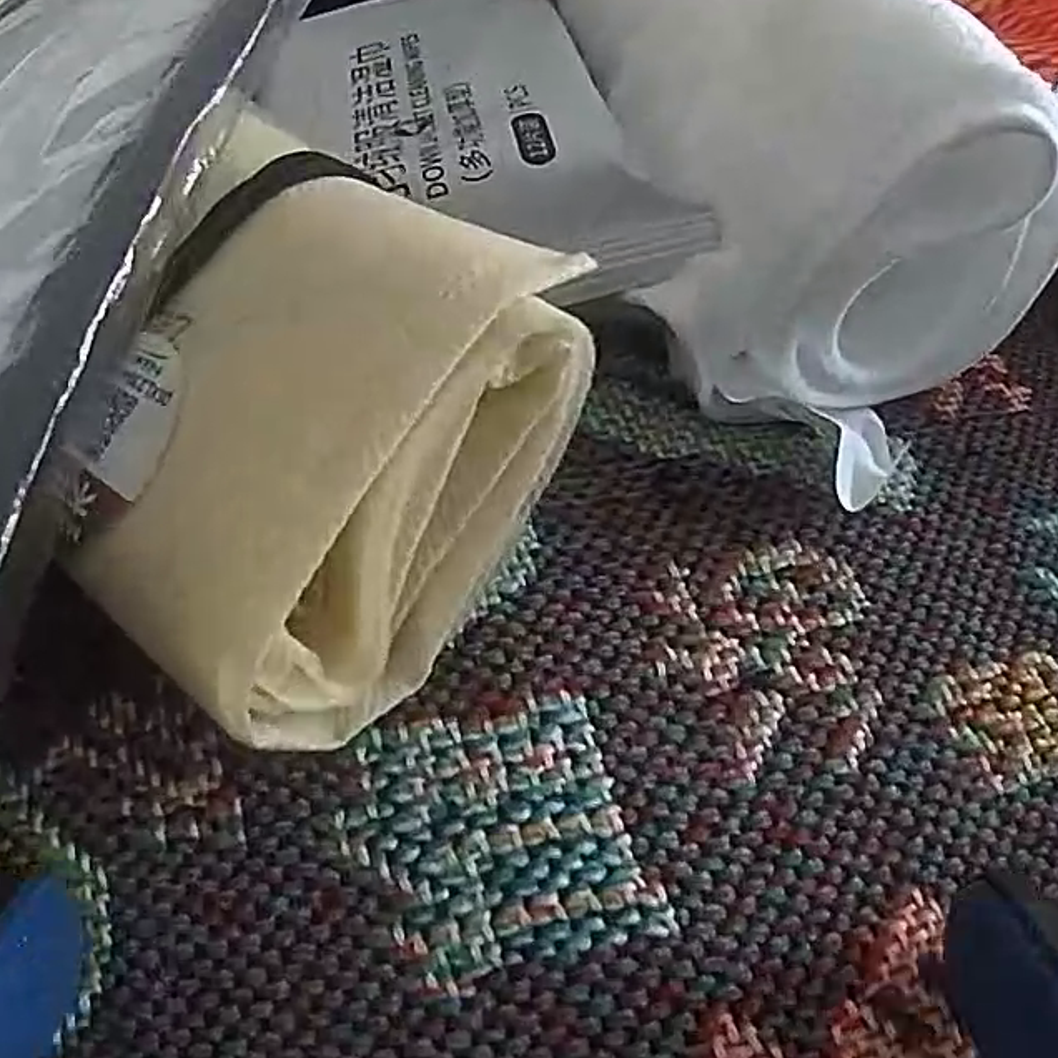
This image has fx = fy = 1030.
<question>I need the cream cloth at (376,370) at the white towel at (885,168). Do I move it left or right in the picture?</question>
<answer>Right.</answer>
<question>Is the cream cloth at (376,370) wider than 8 centimetres in width? True or false?</question>
<answer>False.</answer>
<question>For reaching the cream cloth at (376,370), does the white towel at (885,168) go up or down in the picture?</question>
<answer>Down.</answer>
